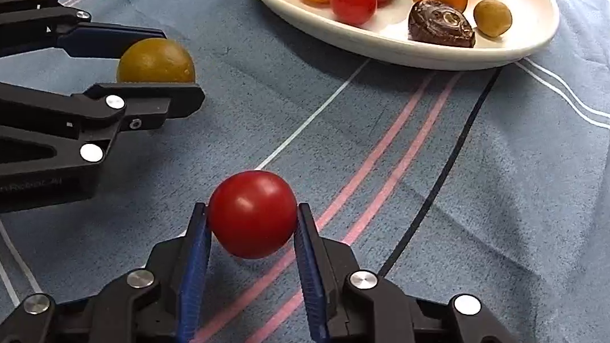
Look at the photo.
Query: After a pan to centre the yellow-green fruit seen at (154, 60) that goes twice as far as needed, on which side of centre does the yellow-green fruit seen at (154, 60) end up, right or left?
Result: right
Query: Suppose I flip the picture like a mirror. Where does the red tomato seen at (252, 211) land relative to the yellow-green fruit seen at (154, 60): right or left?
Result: left
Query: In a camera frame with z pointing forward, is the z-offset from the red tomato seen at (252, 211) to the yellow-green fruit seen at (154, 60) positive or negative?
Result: positive
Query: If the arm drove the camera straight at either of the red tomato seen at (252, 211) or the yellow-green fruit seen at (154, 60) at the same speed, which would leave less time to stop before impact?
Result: the red tomato
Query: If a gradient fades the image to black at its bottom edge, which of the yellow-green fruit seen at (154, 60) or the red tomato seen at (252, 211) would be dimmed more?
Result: the red tomato
